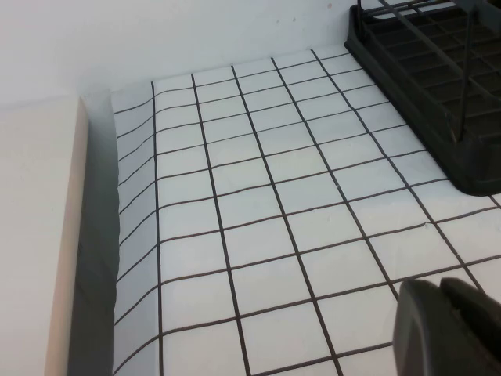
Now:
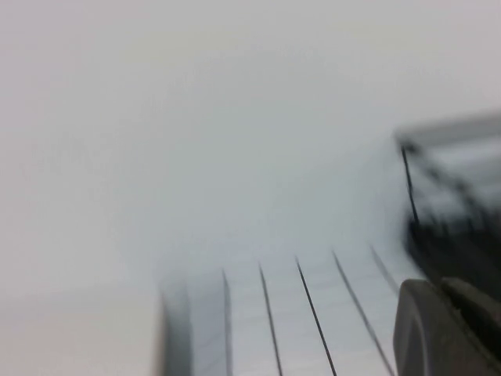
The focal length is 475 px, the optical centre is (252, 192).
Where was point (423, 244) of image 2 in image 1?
[366, 41]
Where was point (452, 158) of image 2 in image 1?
out of view
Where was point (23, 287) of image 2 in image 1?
out of view
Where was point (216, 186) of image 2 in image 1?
out of view
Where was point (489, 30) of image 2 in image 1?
out of view
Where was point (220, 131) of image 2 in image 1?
out of view
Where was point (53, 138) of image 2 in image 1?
out of view
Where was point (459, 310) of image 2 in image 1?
on the gripper
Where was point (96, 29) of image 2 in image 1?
out of view
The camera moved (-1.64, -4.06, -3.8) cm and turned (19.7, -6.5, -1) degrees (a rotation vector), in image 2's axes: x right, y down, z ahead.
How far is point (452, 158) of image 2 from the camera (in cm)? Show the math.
In image 1: out of view, so can't triangulate
Estimated depth ≈ 61.7 cm
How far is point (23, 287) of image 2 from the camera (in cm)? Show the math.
In image 1: out of view, so can't triangulate
Estimated depth ≈ 58.6 cm
